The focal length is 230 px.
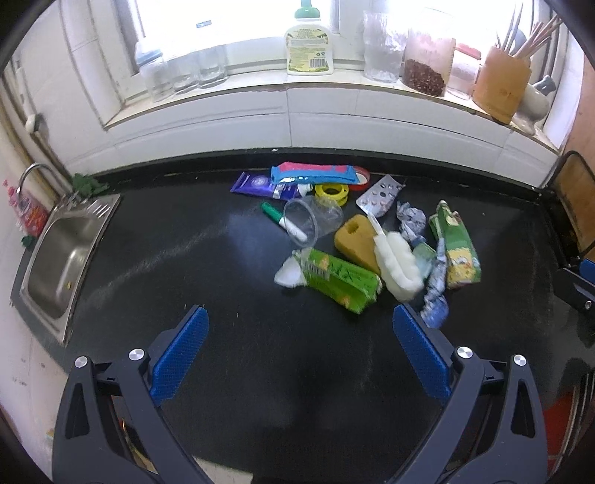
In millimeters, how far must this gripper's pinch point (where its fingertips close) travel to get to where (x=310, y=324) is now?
162

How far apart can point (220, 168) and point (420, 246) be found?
401 mm

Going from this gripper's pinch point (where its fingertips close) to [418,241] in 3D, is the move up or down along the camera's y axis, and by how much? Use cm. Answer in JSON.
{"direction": "up", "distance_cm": 3.5}

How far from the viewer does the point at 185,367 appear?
80mm

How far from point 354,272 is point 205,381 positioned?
241 millimetres

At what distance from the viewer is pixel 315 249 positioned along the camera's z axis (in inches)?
12.06

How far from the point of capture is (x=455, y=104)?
268 mm

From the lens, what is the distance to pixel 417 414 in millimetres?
197

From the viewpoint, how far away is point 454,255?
261 millimetres

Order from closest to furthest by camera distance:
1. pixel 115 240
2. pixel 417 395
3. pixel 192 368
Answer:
pixel 417 395
pixel 192 368
pixel 115 240

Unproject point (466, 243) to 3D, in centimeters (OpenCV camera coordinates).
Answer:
(23.5, 0.2, 25.6)

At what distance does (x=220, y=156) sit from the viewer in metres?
0.41

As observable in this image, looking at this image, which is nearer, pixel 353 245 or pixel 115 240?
pixel 353 245

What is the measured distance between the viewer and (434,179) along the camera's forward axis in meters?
0.40

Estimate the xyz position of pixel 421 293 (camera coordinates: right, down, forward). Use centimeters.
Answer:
(17.5, 7.3, 28.4)

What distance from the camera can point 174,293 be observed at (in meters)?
0.30

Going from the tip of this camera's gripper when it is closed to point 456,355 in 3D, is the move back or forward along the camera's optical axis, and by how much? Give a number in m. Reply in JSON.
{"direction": "back", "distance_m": 0.068}

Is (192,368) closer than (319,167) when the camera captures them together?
Yes

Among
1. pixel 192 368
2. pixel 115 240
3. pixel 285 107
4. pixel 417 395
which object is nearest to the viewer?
pixel 417 395

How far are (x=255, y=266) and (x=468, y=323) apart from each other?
33.1 cm

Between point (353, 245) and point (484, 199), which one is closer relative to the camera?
point (353, 245)

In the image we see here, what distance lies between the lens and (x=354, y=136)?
369 mm

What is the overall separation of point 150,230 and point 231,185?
18.3 cm

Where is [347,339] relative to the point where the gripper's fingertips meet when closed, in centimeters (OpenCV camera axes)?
(6.2, 8.7, 13.2)

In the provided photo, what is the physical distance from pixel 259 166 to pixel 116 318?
39.4 cm

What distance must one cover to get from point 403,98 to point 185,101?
376mm

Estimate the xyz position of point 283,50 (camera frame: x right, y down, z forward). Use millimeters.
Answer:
(-27, -340, 300)
